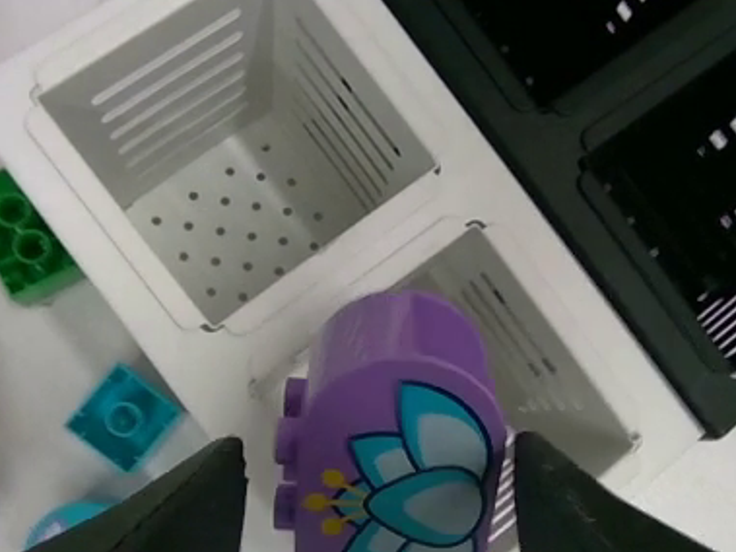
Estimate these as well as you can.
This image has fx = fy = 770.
Prompt: Stretching a string straight from the camera to each, which of the teal brick at x=125, y=416 or the teal flower at x=393, y=446 needs less string?
Response: the teal flower

Prompt: Pushing the empty white bin at x=199, y=76 leftward: does that bring it nearer the image centre?
Response: no

Prompt: Pushing the teal brick at x=125, y=416 in a straight line until it touches the teal flower at x=393, y=446: which way does the teal brick at x=125, y=416 travel in the camera's view, left or right?
Response: right

Prompt: A guess about which side of the teal brick at x=125, y=416 the teal flower at x=393, y=446 is on turned out incorrect. Which side was guessed, left or right?
Response: left

